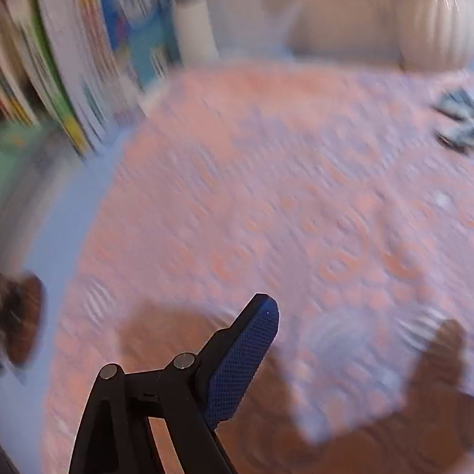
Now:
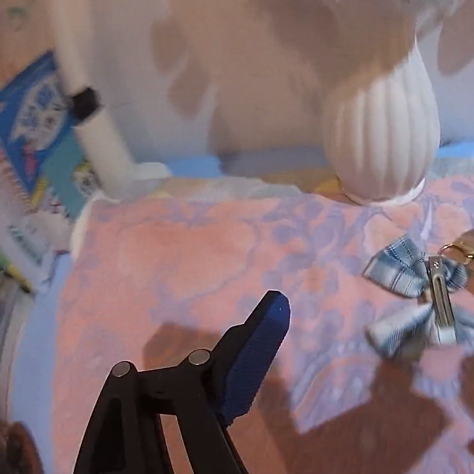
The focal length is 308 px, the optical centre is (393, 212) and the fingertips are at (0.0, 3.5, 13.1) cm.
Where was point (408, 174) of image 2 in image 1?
[461, 56]
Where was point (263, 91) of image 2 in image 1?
[344, 2]
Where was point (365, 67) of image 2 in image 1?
out of view
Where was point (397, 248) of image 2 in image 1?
[456, 93]
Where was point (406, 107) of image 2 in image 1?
[466, 10]
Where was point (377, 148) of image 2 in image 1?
[444, 31]
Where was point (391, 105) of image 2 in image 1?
[456, 7]
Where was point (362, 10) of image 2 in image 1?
out of view
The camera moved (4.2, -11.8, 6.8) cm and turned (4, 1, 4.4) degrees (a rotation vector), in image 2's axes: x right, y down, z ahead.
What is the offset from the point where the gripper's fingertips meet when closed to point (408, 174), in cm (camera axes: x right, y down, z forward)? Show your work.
In image 1: (461, 56)
Lens distortion: too large to triangulate
Depth ≈ 22.4 cm
Right of the camera = (x − centre x) × depth ÷ focal length = (408 − 393) × 22.4 ÷ 308 = 1.1 cm
Down from the camera = (y − centre y) × depth ÷ focal length = (174 − 212) × 22.4 ÷ 308 = -2.8 cm
Offset = (right, down, depth) − fingertips = (1.1, -2.8, 22.4) − (0.0, 3.5, 13.1) = (1.1, -6.3, 9.3) cm
Between the fingers? no
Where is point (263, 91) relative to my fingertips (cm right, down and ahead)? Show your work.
In image 1: (344, 2)
Lens distortion: large, but it mostly cancels out here
With the camera's turn undone = (344, 2) rotated by (-4, -1, -4.4) degrees = (326, 36)
Disparity in x = 326 − 263 = 63 px
Pixels from centre = 326 − 393 = -67 px
Depth = (focal length × move right − pixels from centre × move ahead) ÷ disparity = (308 × 4.2 − (-67) × 6.8) ÷ 63 = (1293.6 − (-455.6)) ÷ 63 = 1749.2 ÷ 63 = 27.8 cm
Right of the camera ≈ -13.3 cm
Down from the camera ≈ -12.3 cm
Offset = (right, down, depth) − fingertips = (-13.3, -12.3, 27.8) − (0.0, 3.5, 13.1) = (-13.3, -15.8, 14.7) cm
Between the fingers? no
